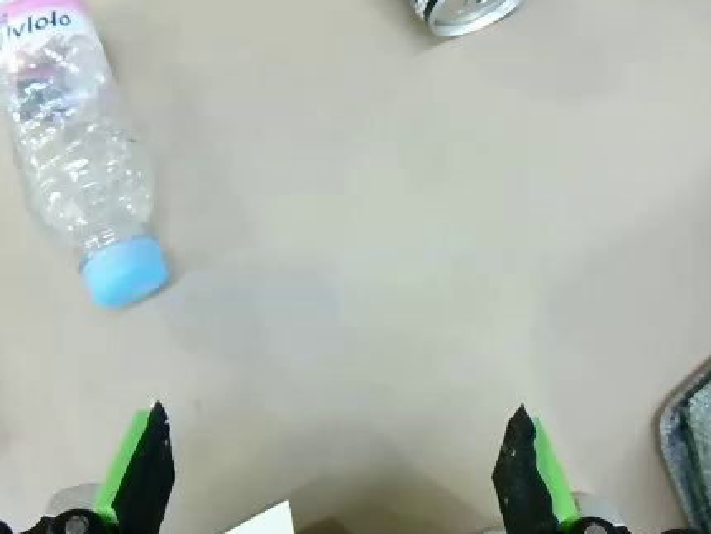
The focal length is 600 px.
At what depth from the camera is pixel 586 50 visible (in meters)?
0.25

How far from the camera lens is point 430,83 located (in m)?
0.25

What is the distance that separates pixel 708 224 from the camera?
0.24m

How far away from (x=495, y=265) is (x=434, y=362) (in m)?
0.05

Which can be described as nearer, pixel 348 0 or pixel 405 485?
pixel 405 485

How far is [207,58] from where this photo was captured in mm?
258

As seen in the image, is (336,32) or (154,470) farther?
(336,32)

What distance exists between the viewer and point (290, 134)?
0.25m

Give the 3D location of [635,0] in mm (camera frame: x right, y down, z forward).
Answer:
(139, -129, 251)

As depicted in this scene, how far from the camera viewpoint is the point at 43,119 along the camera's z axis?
8.35 inches

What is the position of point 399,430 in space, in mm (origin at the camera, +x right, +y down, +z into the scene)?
(19, 66, 237)

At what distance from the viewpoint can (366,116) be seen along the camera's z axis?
0.25m

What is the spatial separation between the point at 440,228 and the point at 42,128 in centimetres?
16.7

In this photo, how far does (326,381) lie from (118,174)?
11.9 centimetres

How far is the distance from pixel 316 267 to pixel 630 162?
0.14 metres

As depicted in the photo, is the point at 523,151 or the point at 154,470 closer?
the point at 154,470

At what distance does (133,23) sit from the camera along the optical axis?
264 millimetres
